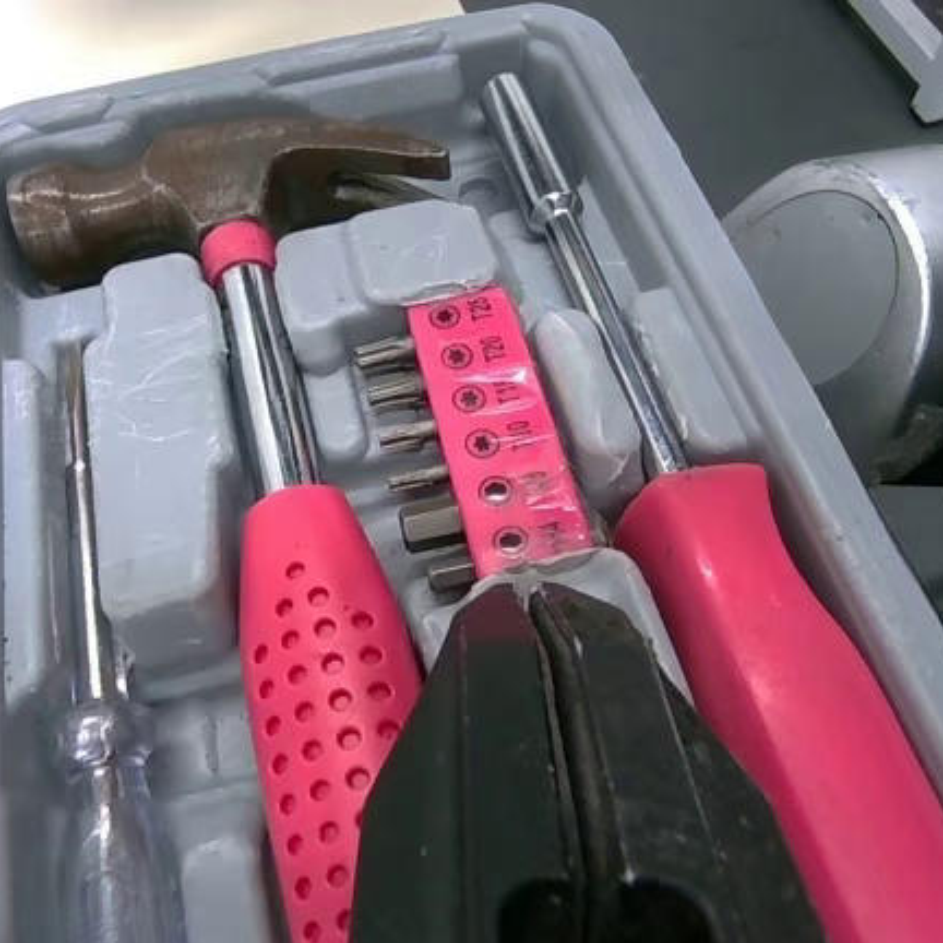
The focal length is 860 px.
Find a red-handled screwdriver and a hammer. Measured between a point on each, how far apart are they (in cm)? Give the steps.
Red-handled screwdriver: pixel (782, 682), depth ≈ 9.8 cm
Hammer: pixel (330, 675), depth ≈ 10.3 cm
Gap across the image ≈ 5.3 cm
Depth gap = 10.3 − 9.8 = 0.5 cm
Total distance = √(gap across the image² + depth gap²) = √(5.3² + 0.5²) = 5.3 cm
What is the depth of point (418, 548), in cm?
11.6
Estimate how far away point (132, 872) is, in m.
0.10
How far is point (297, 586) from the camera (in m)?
0.11
